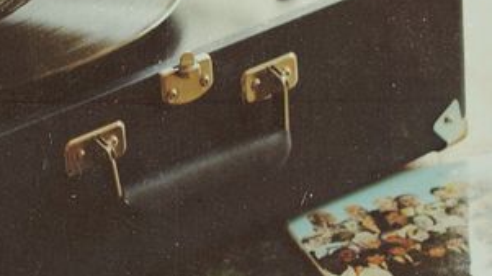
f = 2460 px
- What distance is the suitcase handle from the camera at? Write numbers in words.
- One hundred thirty-three centimetres.
